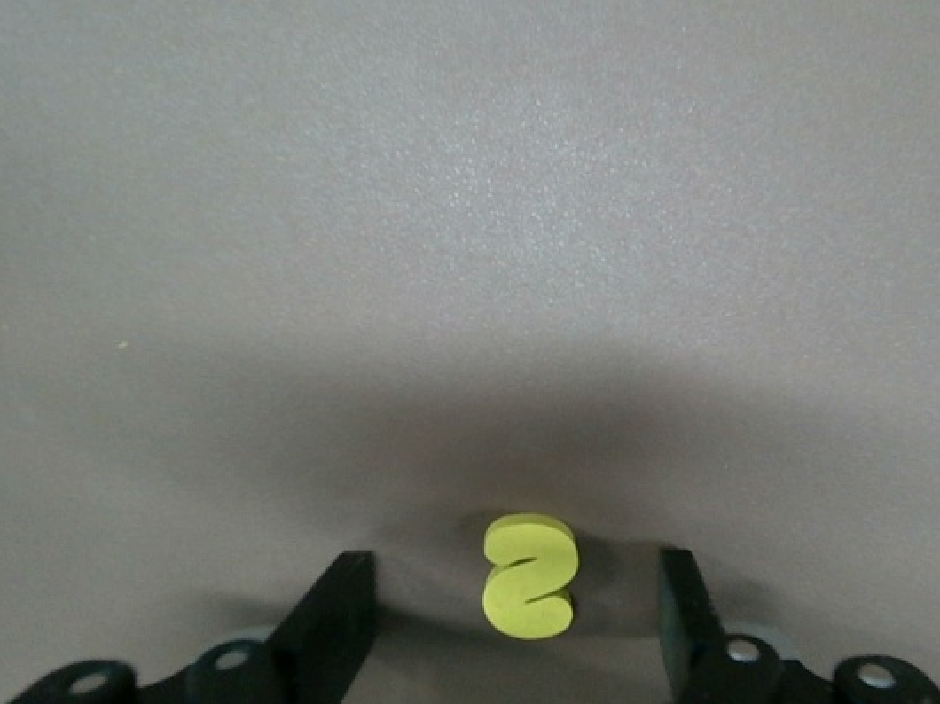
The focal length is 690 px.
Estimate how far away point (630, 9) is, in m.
0.148
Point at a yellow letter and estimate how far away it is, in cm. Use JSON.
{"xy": [534, 554], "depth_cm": 14.3}
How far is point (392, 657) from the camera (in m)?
0.150
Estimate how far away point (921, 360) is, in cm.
15.1
